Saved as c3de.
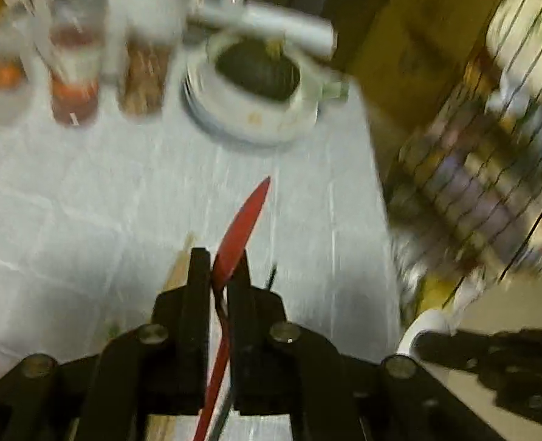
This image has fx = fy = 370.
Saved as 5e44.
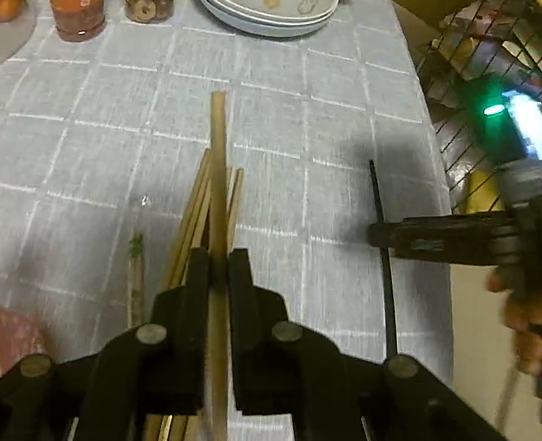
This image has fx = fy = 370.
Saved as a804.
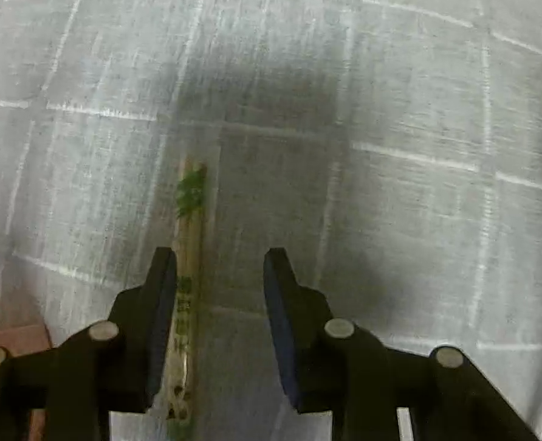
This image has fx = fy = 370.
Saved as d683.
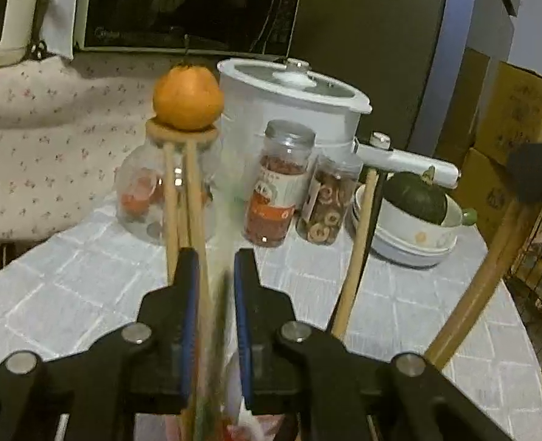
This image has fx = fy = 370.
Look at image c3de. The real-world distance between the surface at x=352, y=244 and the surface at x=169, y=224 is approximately 20.2 cm.
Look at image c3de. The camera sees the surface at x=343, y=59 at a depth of 100.5 cm.
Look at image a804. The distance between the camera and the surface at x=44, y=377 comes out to 6.4 cm.
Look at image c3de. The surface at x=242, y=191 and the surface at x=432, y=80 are 85.8 cm apart.
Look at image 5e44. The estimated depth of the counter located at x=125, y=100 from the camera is 30.0 cm.
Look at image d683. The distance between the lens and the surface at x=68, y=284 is 31.7 cm.
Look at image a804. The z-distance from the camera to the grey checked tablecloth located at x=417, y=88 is 14.4 cm.
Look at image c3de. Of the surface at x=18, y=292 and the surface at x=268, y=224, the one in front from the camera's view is the surface at x=18, y=292.
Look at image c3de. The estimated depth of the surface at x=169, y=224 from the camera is 34.5 cm.
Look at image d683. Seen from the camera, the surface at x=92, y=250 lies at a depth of 36.9 cm.
